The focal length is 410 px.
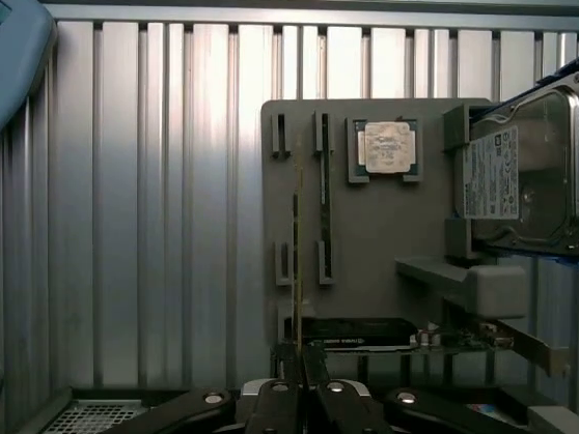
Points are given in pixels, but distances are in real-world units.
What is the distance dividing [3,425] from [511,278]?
421mm

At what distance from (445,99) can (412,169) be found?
0.07 m

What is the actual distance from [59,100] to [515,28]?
416 millimetres

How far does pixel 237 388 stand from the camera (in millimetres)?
357

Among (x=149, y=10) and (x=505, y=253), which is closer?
(x=505, y=253)

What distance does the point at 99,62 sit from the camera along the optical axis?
359mm

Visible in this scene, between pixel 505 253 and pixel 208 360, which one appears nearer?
pixel 505 253

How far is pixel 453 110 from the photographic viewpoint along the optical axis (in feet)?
1.14

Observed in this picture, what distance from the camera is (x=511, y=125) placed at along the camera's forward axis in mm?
281

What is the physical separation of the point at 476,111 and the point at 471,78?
5.9 centimetres

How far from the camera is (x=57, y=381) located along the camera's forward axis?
349 mm

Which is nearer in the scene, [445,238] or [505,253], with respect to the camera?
[505,253]

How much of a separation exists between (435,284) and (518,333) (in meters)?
0.07

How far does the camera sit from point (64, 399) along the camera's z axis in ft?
1.09

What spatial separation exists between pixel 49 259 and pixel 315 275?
23.5 cm

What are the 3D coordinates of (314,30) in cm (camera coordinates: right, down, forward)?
(2.3, -16.7, 36.9)

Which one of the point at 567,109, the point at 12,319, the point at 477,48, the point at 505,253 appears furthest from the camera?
the point at 477,48

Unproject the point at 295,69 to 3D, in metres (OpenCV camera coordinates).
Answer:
(0.005, -0.131, 0.368)

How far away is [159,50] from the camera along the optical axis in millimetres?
360

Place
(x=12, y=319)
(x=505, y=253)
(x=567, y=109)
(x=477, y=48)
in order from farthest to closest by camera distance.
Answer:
(x=477, y=48) > (x=12, y=319) > (x=505, y=253) > (x=567, y=109)

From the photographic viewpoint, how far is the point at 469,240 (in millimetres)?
329

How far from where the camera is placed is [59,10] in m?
0.35

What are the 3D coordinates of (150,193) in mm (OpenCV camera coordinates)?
(-122, -21, 357)
